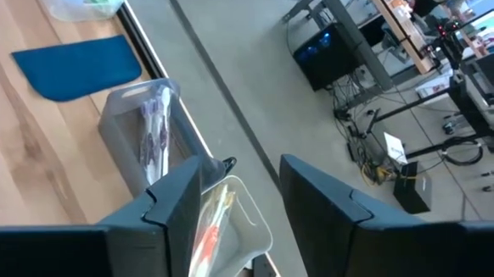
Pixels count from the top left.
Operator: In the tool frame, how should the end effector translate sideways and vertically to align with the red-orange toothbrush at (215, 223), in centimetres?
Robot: It's 2.0 centimetres left and 24.7 centimetres down in the gripper's frame.
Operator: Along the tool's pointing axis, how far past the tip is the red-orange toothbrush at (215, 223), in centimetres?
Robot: That'd be 25.7 centimetres.
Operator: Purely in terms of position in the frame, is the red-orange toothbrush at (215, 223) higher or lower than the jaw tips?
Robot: In the frame, the red-orange toothbrush at (215, 223) appears lower than the jaw tips.
